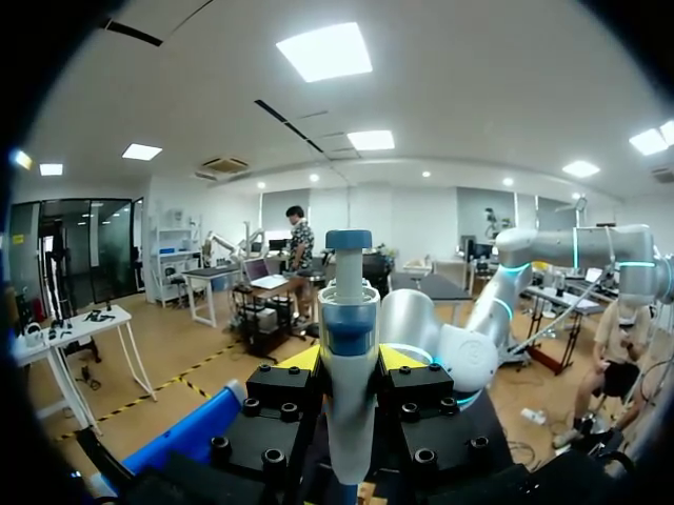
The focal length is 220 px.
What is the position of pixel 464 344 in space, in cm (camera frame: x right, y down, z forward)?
(17.1, 12.0, 28.0)

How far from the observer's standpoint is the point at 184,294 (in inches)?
137.87

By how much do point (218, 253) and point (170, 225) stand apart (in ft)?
4.326

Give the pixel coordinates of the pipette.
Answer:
(348,348)

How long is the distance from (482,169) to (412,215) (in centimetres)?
211.2

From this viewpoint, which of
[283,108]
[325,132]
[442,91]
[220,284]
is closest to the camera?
[442,91]

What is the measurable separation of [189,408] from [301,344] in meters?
1.485

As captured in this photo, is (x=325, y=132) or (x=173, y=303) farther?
(x=173, y=303)

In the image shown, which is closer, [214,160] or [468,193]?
[214,160]

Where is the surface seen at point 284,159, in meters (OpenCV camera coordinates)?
(-1.136, -1.871, 3.614)

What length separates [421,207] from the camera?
5.012 m

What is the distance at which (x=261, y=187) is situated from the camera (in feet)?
17.146

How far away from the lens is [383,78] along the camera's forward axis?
142.8 centimetres

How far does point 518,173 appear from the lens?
2.937 meters

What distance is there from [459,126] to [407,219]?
305.7cm

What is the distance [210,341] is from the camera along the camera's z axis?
2.230 meters

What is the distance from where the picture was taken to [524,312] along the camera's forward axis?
9.830 ft

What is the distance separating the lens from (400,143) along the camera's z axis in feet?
9.659
